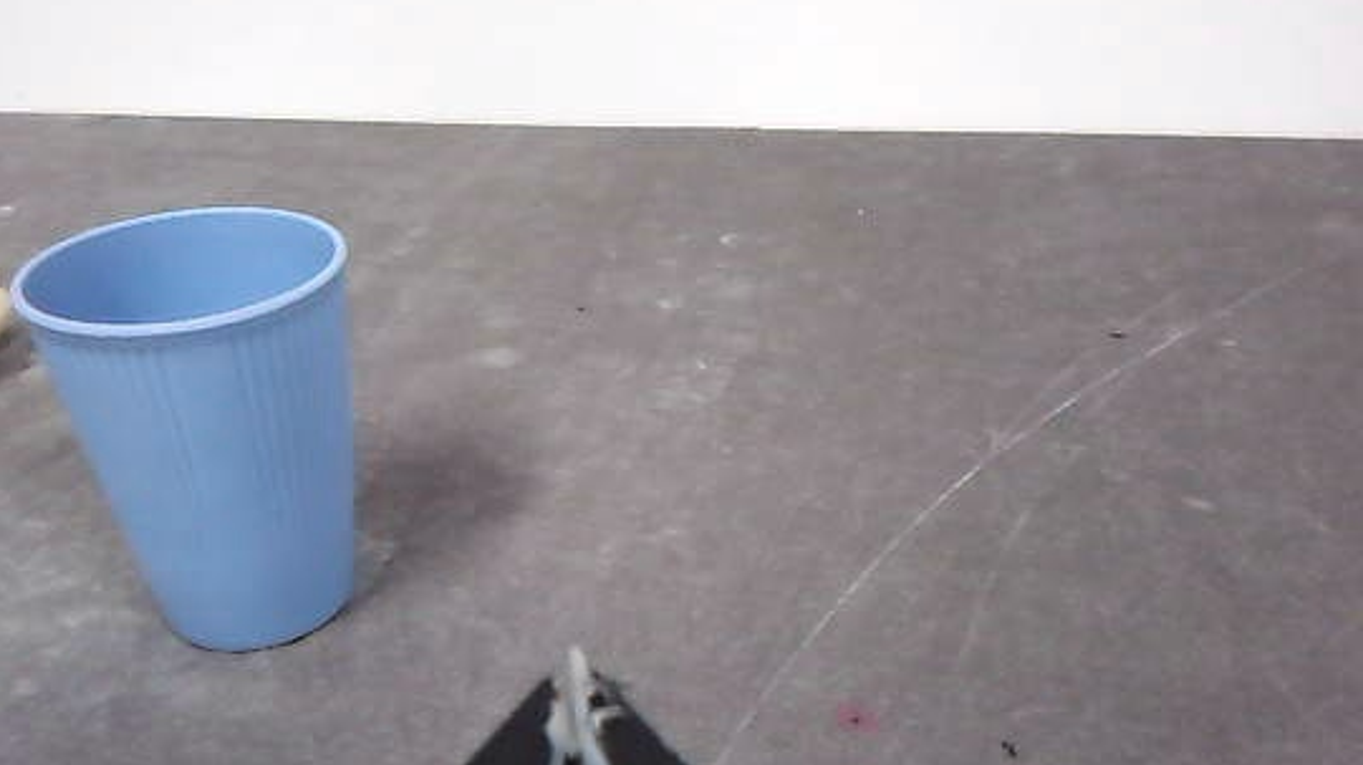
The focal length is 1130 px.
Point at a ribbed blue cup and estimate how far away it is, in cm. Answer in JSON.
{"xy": [188, 332], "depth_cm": 24.7}
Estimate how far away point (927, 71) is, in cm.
69.7
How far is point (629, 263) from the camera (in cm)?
55.9
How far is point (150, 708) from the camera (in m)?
0.310
